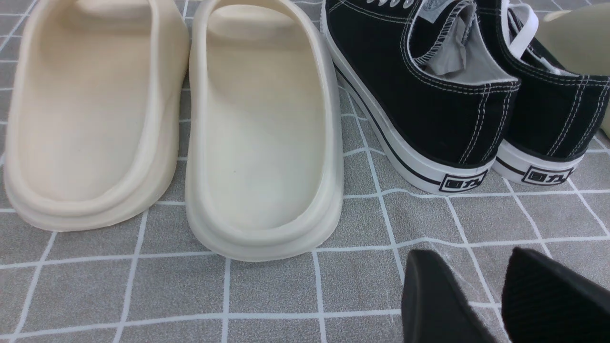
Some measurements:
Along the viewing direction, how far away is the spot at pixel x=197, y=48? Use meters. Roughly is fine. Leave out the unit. 0.27
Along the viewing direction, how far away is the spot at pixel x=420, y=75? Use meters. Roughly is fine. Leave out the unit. 0.25
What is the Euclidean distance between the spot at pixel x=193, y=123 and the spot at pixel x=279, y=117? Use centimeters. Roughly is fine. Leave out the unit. 6
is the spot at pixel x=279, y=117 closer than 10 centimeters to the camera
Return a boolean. false
